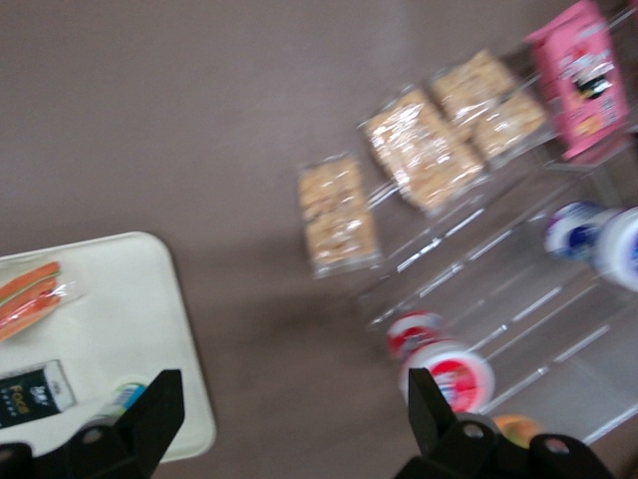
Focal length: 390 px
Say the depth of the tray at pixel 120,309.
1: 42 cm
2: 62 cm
1
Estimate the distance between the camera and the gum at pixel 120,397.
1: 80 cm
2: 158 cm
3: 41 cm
3
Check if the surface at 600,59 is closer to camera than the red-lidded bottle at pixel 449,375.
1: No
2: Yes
1
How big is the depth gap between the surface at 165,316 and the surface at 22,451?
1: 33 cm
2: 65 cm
1
